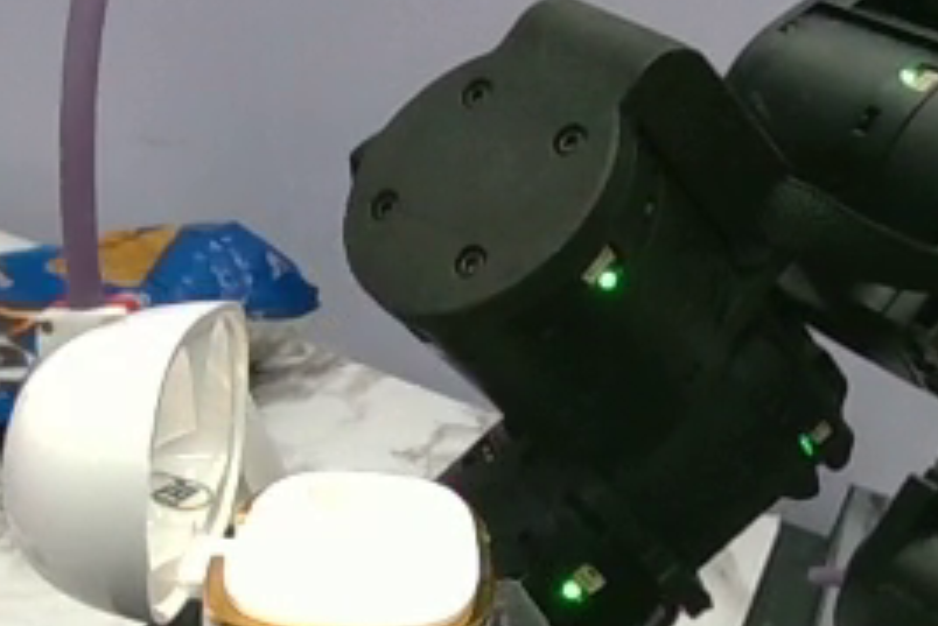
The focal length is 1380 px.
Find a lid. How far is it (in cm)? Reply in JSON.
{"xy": [120, 452], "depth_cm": 11.7}
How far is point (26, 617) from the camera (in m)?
0.548
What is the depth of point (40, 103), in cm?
91.3
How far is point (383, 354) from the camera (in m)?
0.866
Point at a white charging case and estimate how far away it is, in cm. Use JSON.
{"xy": [341, 582], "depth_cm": 10.7}
